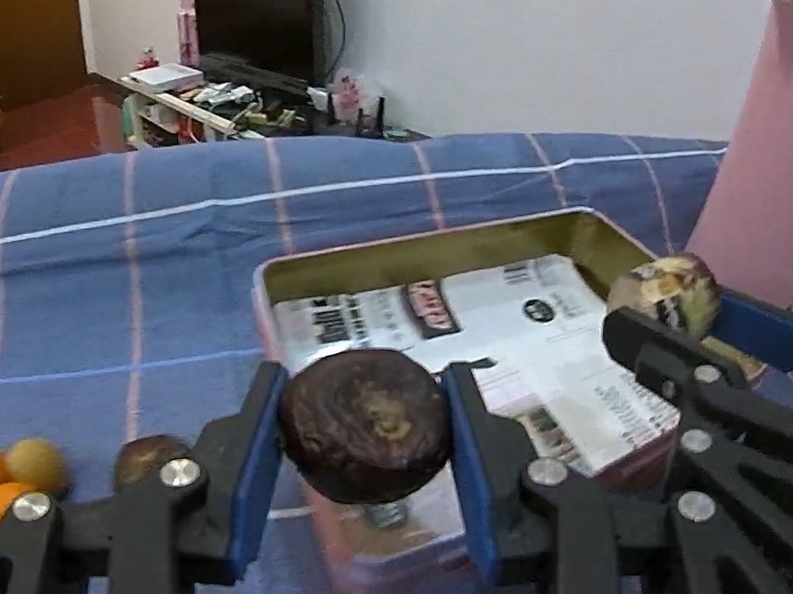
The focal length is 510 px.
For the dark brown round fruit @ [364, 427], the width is 36 millimetres.
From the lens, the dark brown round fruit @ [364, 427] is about 98 millimetres away.
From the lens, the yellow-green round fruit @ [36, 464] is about 159 millimetres away.
